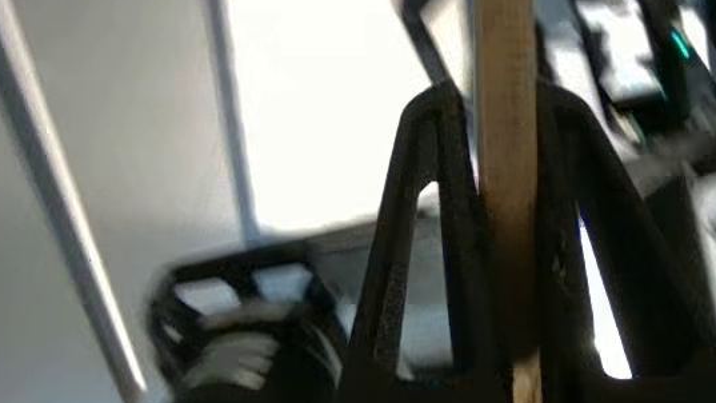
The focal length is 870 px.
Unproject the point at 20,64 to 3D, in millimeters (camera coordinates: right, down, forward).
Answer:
(-199, -82, 527)

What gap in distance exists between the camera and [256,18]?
3.306 feet

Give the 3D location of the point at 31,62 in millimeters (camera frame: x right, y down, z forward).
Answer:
(-197, -85, 539)

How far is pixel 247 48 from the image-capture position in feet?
3.431

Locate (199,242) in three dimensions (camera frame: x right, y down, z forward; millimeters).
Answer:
(-172, 43, 971)

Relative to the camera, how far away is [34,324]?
0.567 metres

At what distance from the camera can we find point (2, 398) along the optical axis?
1.734 feet

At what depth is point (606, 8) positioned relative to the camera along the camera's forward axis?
666 mm

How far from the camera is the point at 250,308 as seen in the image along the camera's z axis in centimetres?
46.7

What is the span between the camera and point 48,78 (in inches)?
22.31

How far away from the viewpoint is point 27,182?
546 mm

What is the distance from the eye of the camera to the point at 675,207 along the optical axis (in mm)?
386
